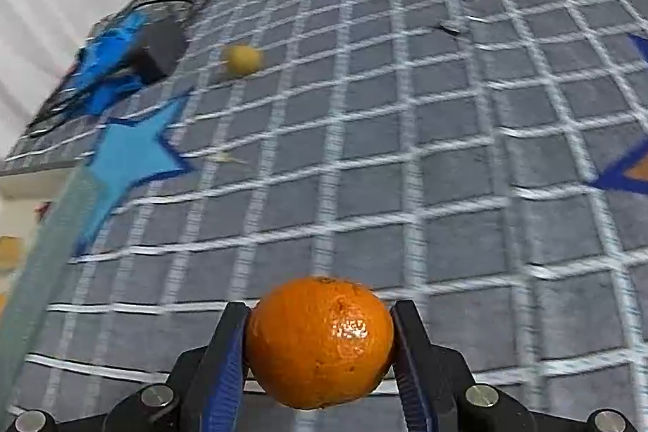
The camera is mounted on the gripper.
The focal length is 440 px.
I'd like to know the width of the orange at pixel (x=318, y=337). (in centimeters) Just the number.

3.6

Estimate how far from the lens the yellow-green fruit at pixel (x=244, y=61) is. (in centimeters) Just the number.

31.7

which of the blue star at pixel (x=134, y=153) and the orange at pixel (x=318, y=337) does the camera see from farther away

blue star

